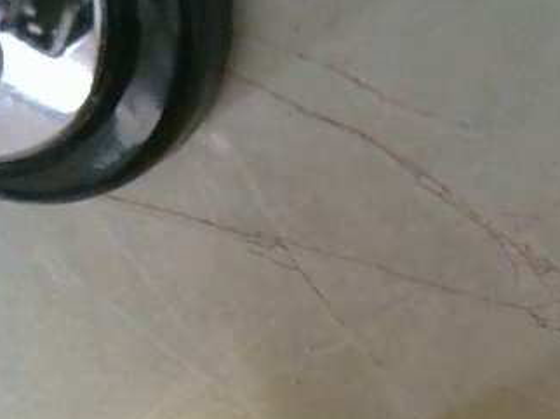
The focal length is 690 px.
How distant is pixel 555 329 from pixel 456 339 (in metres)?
0.011

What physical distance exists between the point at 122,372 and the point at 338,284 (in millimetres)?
31

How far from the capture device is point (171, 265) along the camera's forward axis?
0.074 metres

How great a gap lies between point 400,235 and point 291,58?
20mm

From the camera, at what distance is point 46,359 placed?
8.5cm

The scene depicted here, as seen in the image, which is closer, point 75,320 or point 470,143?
point 470,143

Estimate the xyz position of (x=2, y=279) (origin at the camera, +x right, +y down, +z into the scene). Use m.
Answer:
(-0.031, 0.008, 0.080)

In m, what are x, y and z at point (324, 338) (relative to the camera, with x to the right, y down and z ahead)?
(0.005, 0.014, 0.075)

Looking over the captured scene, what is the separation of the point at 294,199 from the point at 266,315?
15 millimetres

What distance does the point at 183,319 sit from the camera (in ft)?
0.255

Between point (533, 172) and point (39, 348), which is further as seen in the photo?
point (39, 348)

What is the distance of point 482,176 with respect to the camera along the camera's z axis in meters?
0.062

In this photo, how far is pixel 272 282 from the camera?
73mm

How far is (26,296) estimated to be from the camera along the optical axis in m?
0.081

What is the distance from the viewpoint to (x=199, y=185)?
69 millimetres

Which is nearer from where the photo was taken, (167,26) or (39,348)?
(167,26)

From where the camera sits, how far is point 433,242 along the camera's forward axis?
0.219ft

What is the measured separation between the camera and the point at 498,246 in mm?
65

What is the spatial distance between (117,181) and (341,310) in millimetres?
27

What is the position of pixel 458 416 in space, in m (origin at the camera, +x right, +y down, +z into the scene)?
(0.021, 0.024, 0.077)
